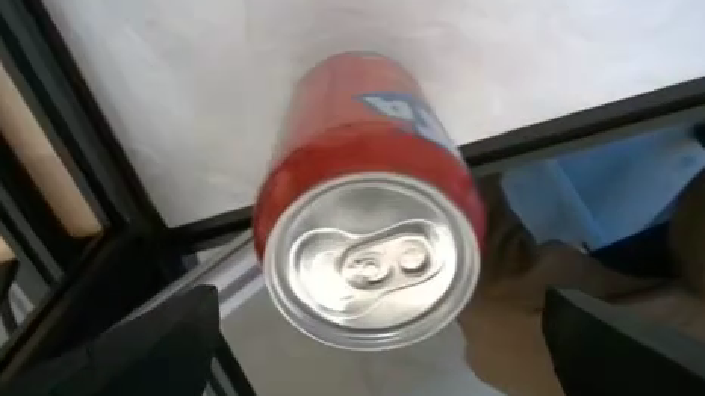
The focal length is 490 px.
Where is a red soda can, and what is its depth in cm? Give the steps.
Pixel: (369, 173)
Edge pixels: (255, 251), (462, 161)
Apparent span = sqrt((462 - 255)^2 + (251 - 161)^2) = 226 px
True span ≈ 6.5 cm
Depth = focal length * true span / apparent span = 490 * 6.5 / 226 = 14.1 cm
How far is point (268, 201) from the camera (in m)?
0.141
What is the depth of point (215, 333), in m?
0.106
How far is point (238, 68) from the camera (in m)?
0.240
